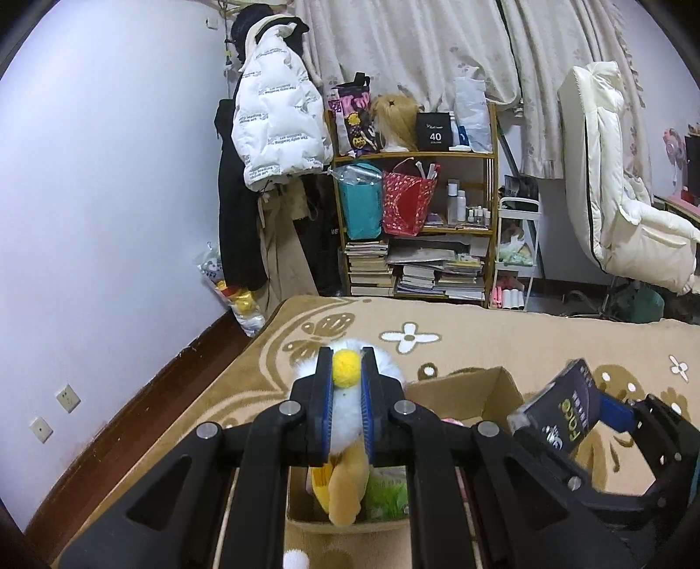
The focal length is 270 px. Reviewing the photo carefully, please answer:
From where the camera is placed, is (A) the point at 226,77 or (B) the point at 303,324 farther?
(A) the point at 226,77

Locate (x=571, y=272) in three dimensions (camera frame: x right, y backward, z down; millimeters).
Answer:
(1283, -1138, -73)

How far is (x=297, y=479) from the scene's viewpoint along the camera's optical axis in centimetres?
20.7

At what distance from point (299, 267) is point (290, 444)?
1.174 meters

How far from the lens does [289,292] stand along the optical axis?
1270 mm

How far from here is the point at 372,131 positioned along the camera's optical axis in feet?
3.353

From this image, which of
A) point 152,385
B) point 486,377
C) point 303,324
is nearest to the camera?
point 486,377

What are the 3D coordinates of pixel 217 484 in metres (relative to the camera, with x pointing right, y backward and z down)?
(-0.035, -0.052, 0.054)

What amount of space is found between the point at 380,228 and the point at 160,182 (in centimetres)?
97.9

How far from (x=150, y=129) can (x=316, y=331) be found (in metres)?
1.088

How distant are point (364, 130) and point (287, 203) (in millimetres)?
454

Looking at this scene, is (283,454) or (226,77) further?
(226,77)

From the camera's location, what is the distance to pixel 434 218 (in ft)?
3.806

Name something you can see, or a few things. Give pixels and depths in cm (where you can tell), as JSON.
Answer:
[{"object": "white chair", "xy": [621, 228]}, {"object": "cardboard box", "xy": [490, 390], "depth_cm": 28.9}, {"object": "yellow plush", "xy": [346, 495], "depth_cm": 15.8}, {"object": "tan patterned carpet", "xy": [438, 324], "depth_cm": 53.4}, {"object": "wooden shelf", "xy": [458, 231], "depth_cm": 105.8}, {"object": "small white fluffy plush toy", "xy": [346, 420], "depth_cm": 10.5}]

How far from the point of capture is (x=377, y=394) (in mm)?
89

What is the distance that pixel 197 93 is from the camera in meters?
0.920

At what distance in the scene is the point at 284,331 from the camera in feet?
1.963

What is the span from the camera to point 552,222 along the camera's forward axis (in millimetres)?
1076
